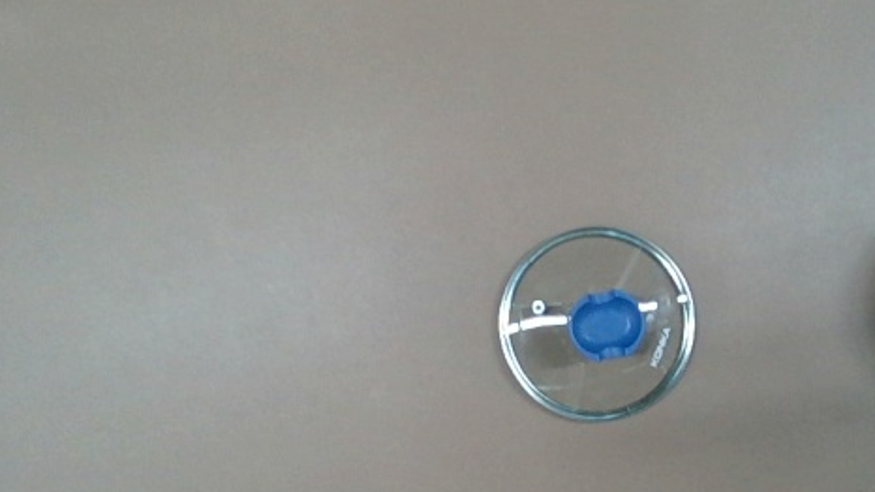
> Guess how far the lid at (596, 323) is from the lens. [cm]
60.0 centimeters
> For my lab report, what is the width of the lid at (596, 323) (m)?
0.175 meters
